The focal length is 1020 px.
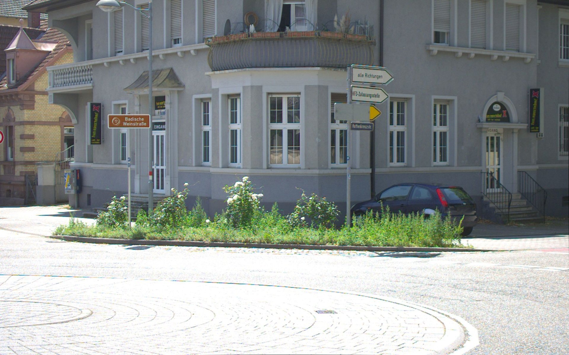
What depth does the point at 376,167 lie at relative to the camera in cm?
3058

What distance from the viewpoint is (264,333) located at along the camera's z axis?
944 cm

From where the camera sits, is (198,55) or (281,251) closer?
(281,251)

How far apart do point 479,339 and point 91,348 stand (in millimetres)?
3559

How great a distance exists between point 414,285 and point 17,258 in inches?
304

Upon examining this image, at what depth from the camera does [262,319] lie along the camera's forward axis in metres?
10.5

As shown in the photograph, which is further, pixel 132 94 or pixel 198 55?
pixel 132 94

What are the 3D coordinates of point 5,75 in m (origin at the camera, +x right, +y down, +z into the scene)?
(-13.74, -4.84, 50.35)

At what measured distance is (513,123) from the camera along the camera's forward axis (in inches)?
1375

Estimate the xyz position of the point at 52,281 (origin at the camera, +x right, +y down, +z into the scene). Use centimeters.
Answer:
(-326, 152, 1440)

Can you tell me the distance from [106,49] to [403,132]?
12.7m

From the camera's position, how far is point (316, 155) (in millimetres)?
29444

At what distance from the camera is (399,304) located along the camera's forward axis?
11965mm

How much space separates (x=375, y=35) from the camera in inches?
1206

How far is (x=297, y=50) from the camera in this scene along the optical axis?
2943cm

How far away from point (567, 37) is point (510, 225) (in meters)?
10.0

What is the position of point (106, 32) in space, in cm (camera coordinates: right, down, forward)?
(-674, -535, 3880)

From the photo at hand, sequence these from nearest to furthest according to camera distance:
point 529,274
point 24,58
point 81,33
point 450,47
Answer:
point 529,274, point 450,47, point 81,33, point 24,58

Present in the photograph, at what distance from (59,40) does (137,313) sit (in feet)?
137

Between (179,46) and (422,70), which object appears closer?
(422,70)

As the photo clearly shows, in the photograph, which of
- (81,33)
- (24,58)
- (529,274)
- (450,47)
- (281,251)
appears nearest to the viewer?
(529,274)

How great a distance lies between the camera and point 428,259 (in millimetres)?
19916

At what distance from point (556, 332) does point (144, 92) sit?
26.6m
